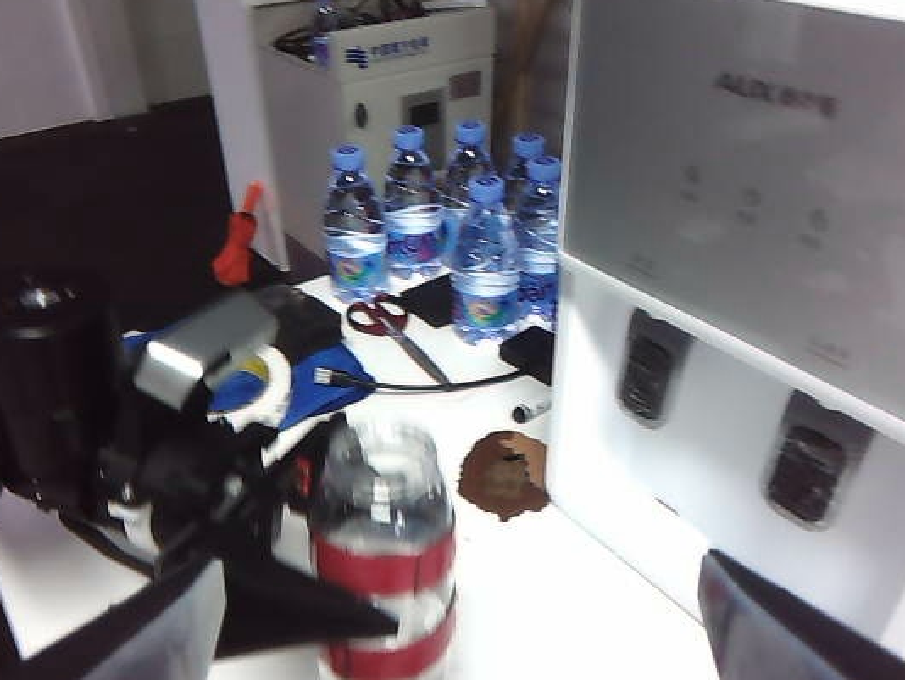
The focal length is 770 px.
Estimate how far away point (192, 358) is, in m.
0.308
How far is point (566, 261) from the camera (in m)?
0.460
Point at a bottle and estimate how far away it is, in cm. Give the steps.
Location: (487, 250)
Endpoints: (484, 177), (484, 338)
Size in pixels = 338 - 177 = 161 px
True size ≈ 15.9 cm
Distance from the camera = focal length * true size / size in pixels = 770 * 15.9 / 161 = 76.0 cm
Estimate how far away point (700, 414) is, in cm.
47.4
